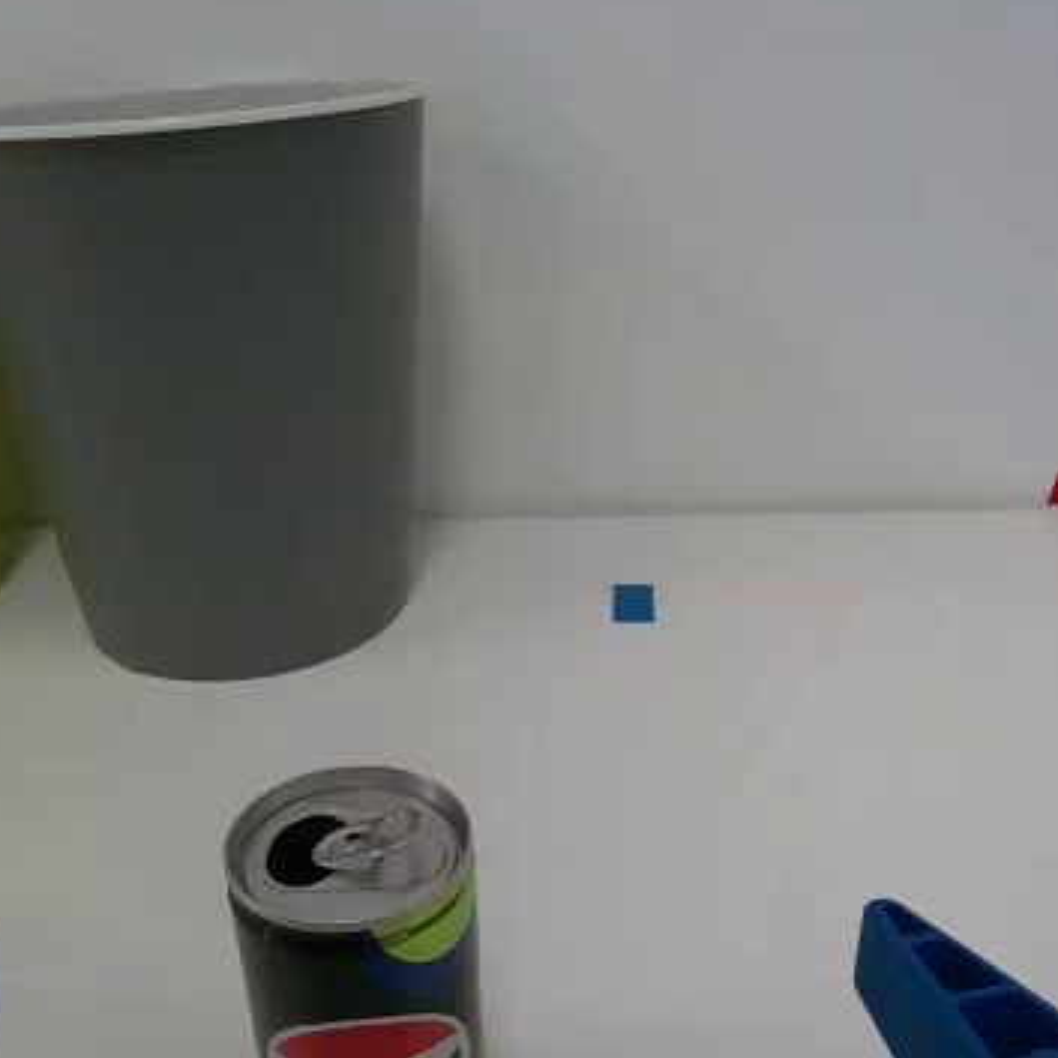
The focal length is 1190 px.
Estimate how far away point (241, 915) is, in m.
0.24
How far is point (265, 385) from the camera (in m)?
0.45
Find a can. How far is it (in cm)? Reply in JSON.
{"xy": [361, 1014], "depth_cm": 23.6}
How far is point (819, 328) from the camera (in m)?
0.59
